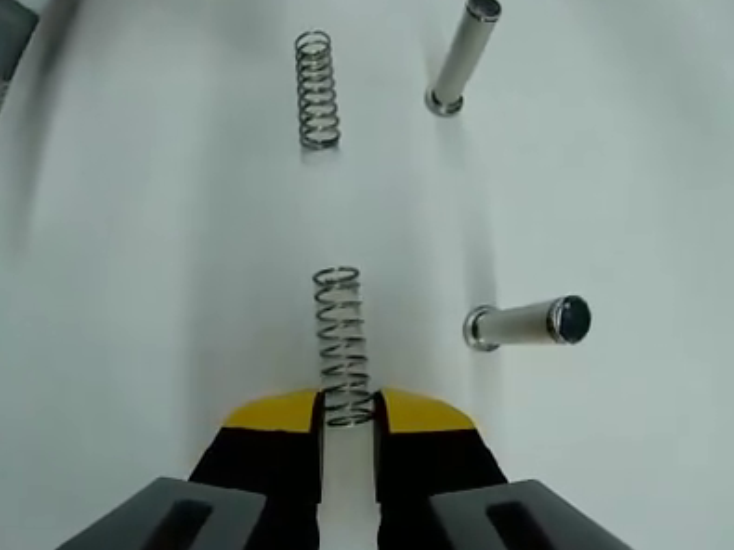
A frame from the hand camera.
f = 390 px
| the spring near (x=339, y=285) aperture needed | 0.6in |
